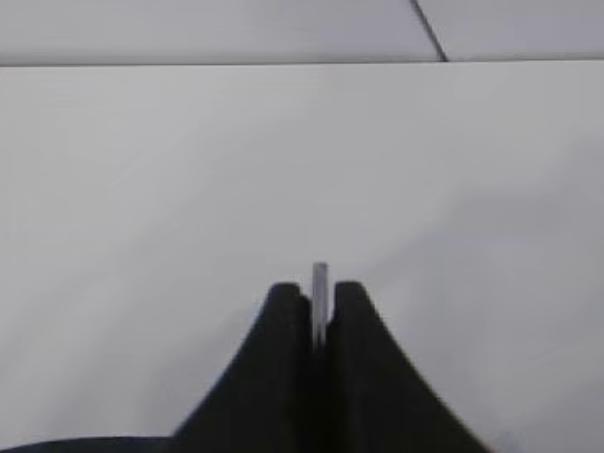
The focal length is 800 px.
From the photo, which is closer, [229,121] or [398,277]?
[398,277]

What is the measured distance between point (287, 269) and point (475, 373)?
11.0cm

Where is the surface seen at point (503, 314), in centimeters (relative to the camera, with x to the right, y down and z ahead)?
(7.9, 3.4, 31.7)

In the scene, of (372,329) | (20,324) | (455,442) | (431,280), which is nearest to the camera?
(455,442)

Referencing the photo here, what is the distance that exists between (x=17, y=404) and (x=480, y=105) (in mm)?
276

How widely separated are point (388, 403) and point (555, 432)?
220 millimetres

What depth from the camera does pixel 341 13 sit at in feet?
1.262

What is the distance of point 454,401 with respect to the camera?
30.8cm

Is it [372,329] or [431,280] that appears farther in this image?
[431,280]

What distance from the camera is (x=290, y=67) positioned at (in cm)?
46.4

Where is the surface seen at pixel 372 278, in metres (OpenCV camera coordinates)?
(0.031, 0.023, 0.357)

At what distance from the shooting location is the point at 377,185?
0.385 meters

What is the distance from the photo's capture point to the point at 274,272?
1.271 feet

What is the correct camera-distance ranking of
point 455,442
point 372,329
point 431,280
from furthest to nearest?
point 431,280, point 372,329, point 455,442

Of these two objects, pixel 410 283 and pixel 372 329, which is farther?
pixel 410 283

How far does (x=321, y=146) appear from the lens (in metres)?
0.418

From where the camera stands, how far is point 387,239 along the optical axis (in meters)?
0.365

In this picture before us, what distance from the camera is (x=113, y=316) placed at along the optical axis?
1.388 ft

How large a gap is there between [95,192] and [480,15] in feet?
0.848

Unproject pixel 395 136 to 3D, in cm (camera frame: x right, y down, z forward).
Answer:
(4.7, -4.5, 39.6)

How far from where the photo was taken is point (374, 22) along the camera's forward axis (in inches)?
15.05

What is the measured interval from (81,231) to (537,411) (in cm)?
29.1

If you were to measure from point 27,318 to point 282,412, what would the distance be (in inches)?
15.85
